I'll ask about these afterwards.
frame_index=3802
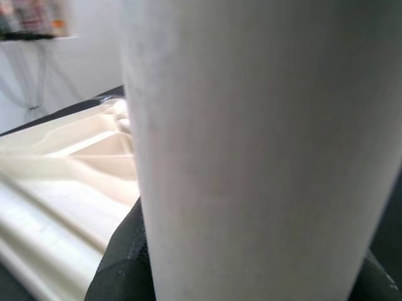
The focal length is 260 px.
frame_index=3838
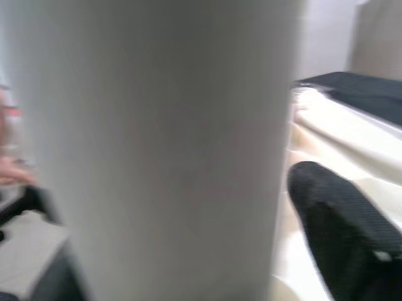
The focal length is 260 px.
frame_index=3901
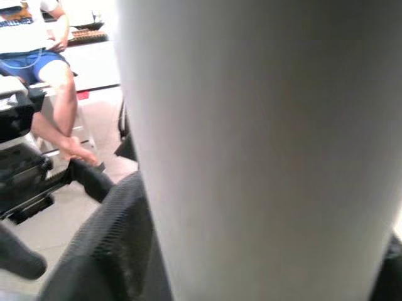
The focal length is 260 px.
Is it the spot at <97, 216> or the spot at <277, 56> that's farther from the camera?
the spot at <97, 216>
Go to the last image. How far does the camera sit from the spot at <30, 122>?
20.6 cm
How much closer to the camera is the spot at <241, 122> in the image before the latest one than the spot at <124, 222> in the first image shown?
2.4 cm
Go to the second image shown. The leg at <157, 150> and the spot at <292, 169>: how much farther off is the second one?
3.9 cm
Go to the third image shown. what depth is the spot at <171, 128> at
4.9 cm
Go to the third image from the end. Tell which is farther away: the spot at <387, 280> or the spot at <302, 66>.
the spot at <387, 280>
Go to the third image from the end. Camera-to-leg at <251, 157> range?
4.8 cm
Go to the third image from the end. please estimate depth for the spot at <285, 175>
4.9 cm
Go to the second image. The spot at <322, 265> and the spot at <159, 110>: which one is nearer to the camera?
the spot at <159, 110>
